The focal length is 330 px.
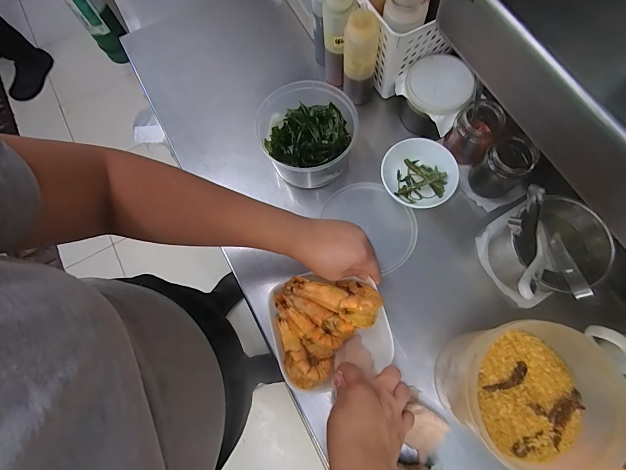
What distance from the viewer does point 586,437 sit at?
32.2 centimetres

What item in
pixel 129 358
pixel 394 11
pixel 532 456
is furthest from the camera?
pixel 394 11

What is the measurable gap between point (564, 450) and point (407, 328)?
271mm

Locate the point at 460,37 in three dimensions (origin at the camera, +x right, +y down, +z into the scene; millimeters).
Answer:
(74, -99, 166)

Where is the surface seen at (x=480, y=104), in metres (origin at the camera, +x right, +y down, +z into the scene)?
(0.241, -0.186, 0.472)

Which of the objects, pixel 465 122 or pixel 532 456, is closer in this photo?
pixel 532 456

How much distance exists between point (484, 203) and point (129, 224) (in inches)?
18.67

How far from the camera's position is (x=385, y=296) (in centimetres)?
58.3

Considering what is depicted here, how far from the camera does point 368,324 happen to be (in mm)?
416

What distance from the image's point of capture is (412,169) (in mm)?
525

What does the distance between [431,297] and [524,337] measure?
0.204 meters

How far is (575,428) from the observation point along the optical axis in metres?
0.336

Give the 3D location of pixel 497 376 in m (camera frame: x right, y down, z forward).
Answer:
(0.200, 0.153, 0.354)

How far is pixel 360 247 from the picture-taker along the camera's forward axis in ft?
1.266

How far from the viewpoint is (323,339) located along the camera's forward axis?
1.358ft

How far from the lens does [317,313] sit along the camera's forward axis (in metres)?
0.422

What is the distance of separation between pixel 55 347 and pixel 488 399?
0.379m

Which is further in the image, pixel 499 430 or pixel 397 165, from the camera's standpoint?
pixel 397 165

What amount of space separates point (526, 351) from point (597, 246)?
0.153m

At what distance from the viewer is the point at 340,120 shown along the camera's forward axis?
1.628 ft

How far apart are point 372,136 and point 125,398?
1.779ft

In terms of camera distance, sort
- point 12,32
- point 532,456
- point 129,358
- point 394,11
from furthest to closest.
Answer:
point 12,32, point 394,11, point 532,456, point 129,358

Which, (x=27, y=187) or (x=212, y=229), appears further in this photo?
(x=212, y=229)
